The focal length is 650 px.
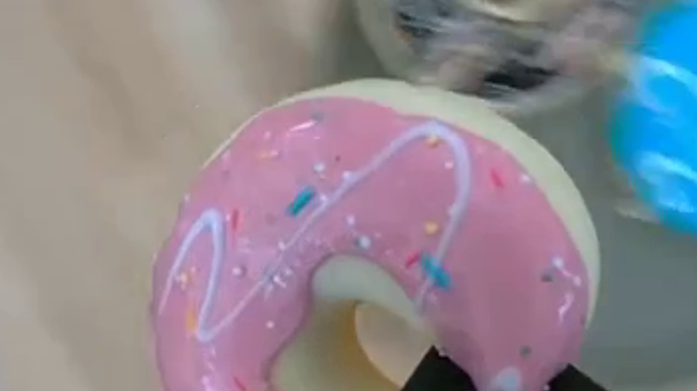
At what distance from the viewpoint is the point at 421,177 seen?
88 mm

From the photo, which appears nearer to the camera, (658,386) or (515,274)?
(515,274)

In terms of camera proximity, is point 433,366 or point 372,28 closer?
point 433,366

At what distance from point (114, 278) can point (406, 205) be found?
0.205 m

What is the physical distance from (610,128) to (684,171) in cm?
3.5

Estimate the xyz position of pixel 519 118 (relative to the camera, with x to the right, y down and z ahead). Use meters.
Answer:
(0.059, -0.027, 0.219)

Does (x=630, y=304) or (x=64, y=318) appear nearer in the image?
(x=630, y=304)

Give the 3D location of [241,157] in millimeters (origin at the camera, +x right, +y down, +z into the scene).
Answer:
(-16, -6, 103)

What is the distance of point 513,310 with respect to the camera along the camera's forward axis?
0.083m

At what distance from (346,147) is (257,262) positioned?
2.2 cm

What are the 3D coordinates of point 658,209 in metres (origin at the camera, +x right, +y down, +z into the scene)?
(0.097, 0.004, 0.192)

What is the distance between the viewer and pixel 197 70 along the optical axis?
9.75 inches

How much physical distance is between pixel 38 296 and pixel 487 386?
23.9cm

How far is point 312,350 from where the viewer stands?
0.106 m

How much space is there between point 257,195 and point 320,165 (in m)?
0.012

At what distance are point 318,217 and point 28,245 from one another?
21.4 cm

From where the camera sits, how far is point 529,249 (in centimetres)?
8.3

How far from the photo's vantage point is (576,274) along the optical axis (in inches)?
3.31

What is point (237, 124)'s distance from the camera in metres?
0.247

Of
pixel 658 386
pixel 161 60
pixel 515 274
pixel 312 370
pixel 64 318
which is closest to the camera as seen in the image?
pixel 515 274

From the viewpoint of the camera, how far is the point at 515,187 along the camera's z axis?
8.5 centimetres

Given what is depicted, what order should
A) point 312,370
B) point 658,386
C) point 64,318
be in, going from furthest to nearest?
point 64,318 > point 658,386 > point 312,370

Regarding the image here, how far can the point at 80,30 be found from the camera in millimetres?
255
